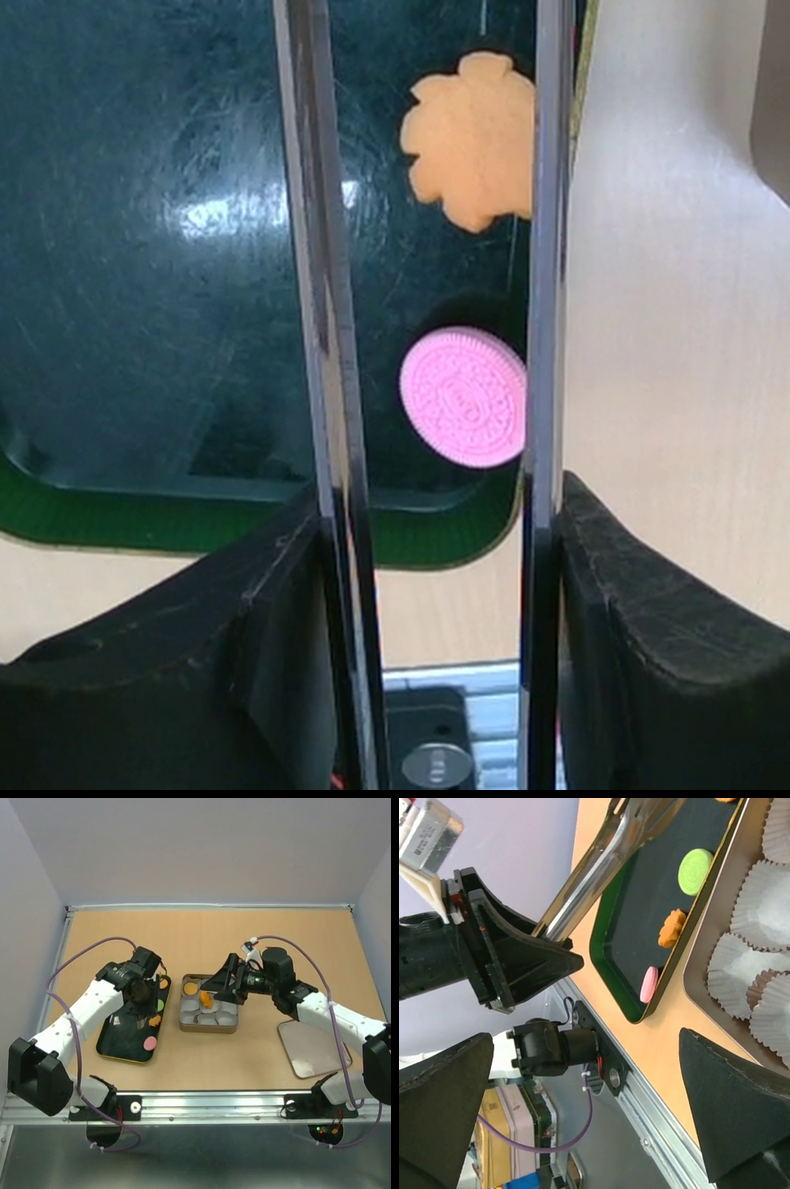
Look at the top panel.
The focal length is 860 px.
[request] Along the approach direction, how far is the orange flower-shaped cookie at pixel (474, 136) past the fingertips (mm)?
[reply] 102 millimeters
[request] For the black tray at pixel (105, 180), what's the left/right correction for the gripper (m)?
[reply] left: 0.098 meters
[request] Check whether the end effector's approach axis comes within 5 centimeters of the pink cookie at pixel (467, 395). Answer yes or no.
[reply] no
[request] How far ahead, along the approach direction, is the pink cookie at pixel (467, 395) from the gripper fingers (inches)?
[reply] 3.0 inches
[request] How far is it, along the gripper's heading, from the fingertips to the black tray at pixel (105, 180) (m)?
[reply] 0.112 meters
